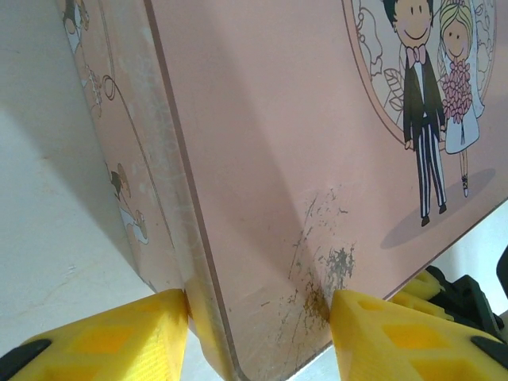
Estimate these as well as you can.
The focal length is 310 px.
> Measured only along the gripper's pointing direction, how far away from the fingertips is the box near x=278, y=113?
0.8 cm forward.
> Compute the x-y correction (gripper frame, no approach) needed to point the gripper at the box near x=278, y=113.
0.4 cm right and 5.6 cm up.
